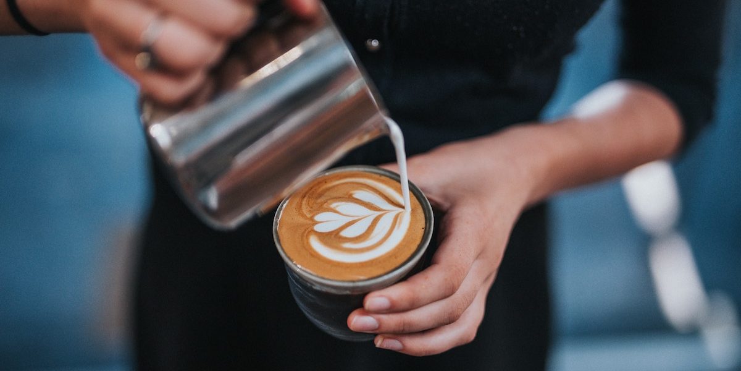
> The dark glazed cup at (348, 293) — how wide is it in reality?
3.4 inches
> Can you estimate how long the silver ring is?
0.9 inches
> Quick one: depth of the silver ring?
13.0 inches
